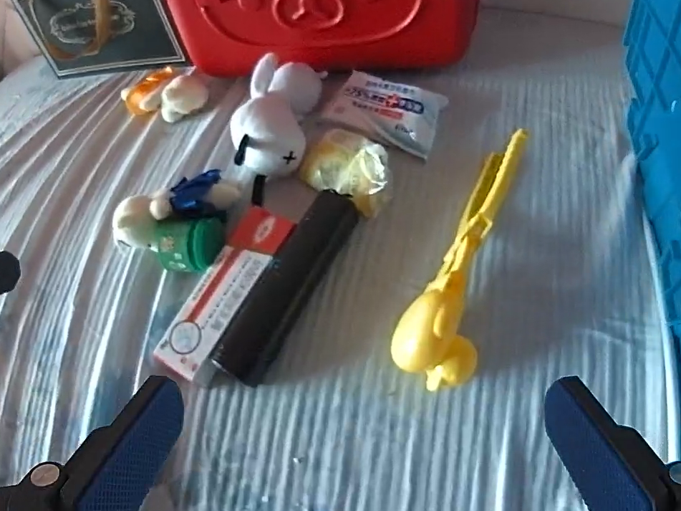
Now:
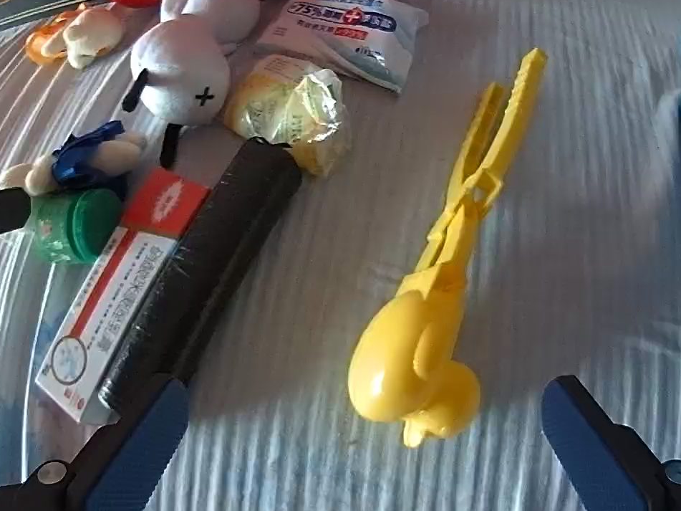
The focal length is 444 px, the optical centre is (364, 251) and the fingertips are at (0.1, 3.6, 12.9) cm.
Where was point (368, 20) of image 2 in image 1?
[404, 104]
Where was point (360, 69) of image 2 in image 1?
[398, 142]
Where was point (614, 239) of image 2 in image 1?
[577, 261]
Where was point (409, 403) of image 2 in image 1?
[430, 357]
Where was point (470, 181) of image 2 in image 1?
[472, 221]
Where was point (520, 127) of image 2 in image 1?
[505, 185]
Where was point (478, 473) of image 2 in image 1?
[477, 415]
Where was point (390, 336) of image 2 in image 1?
[418, 316]
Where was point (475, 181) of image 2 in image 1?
[474, 221]
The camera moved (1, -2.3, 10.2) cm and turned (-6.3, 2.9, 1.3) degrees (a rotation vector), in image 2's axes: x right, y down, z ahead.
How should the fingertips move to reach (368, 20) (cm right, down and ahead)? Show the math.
Match in image 1: (404, 104)
Lens distortion: too large to triangulate
Estimated depth ≈ 24.7 cm
Right of the camera ≈ 0.3 cm
Down from the camera ≈ -14.2 cm
From the fingertips = (right, down, depth) − fingertips = (0.3, -14.2, 24.7) − (0.1, 3.6, 12.9) = (0.2, -17.8, 11.8) cm
Would closing now pinch that exact spot? no
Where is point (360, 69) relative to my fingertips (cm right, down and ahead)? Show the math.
Match in image 1: (398, 142)
Lens distortion: too large to triangulate
Estimated depth ≈ 24.6 cm
Right of the camera ≈ -0.2 cm
Down from the camera ≈ -10.7 cm
From the fingertips = (right, down, depth) − fingertips = (-0.2, -10.7, 24.6) − (0.1, 3.6, 12.9) = (-0.3, -14.3, 11.7) cm
Would closing now pinch that exact spot? no
